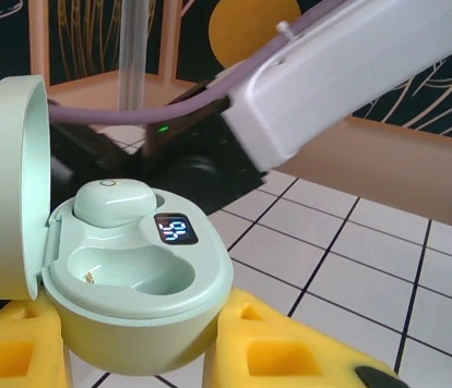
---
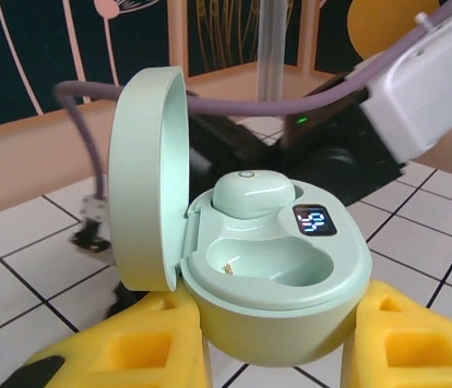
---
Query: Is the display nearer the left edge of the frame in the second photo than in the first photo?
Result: no
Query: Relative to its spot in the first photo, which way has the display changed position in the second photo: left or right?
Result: right
